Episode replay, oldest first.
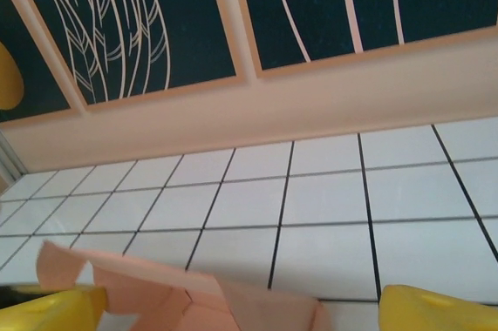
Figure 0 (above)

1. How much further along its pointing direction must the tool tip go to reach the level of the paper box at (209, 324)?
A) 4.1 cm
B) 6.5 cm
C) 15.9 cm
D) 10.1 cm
C
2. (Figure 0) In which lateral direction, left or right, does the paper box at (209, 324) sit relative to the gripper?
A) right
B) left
B
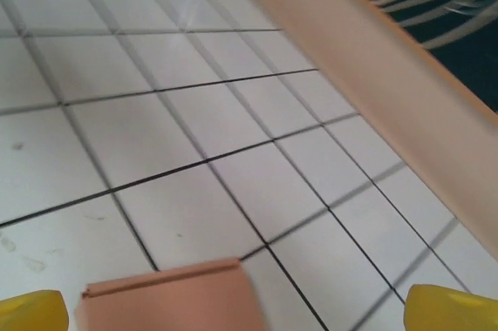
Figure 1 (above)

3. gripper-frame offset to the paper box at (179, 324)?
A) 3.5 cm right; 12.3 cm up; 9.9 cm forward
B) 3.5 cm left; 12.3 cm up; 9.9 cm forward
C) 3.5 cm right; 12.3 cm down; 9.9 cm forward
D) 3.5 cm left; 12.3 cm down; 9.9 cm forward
D
